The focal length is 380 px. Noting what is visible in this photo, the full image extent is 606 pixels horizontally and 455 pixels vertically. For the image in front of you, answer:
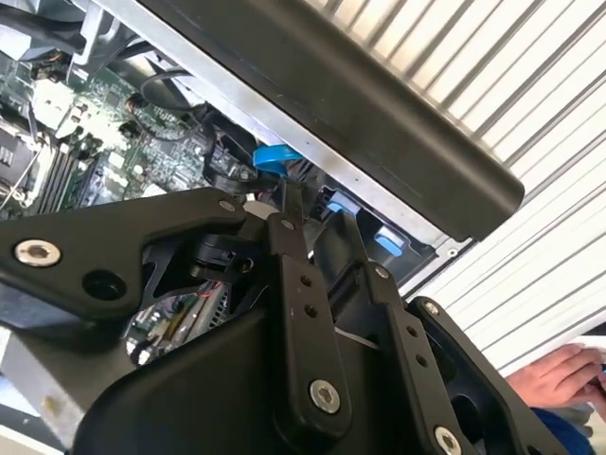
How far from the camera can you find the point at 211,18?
0.479ft

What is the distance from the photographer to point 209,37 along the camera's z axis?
0.493 feet

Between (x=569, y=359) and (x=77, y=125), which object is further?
(x=569, y=359)

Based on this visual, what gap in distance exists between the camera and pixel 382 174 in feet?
0.556

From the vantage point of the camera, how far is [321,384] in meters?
0.068

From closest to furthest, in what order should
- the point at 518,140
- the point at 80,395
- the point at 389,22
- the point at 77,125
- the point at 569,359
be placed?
the point at 80,395
the point at 389,22
the point at 518,140
the point at 77,125
the point at 569,359

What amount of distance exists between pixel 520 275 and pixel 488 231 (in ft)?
0.808

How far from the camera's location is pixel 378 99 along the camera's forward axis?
156 millimetres

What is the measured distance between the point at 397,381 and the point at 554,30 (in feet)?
0.984

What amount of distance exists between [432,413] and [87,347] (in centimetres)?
6.7

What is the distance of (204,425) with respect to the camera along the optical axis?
0.059 meters

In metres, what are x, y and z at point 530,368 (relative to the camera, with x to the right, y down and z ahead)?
(0.346, 0.215, 0.561)

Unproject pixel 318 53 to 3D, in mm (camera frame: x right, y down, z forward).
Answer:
(7, -69, 149)

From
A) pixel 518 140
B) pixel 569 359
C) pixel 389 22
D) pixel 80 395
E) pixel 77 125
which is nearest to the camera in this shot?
pixel 80 395

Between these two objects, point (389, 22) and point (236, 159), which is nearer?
point (389, 22)

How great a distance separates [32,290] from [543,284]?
0.433 m

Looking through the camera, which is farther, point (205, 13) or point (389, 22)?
point (389, 22)

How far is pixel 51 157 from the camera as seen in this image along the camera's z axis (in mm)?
362

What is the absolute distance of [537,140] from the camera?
30.9 centimetres

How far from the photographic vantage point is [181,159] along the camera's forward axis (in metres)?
0.346

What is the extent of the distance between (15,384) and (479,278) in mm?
400

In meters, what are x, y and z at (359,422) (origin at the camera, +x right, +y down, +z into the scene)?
(0.011, 0.038, 0.073)

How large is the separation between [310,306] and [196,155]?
0.285 metres
